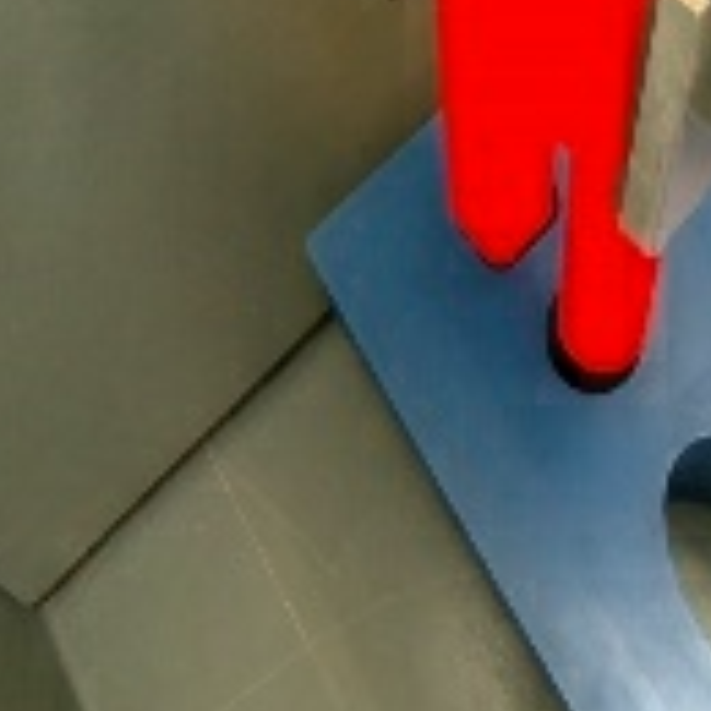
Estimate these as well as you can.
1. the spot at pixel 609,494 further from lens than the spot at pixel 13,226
no
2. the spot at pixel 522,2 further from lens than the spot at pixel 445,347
no
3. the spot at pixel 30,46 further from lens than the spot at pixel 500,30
yes
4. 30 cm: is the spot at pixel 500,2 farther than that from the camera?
no
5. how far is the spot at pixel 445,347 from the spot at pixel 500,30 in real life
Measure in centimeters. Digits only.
7.2
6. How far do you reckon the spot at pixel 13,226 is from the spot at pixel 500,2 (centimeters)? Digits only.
14.0
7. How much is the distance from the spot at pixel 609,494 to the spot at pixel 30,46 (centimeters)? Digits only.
15.8
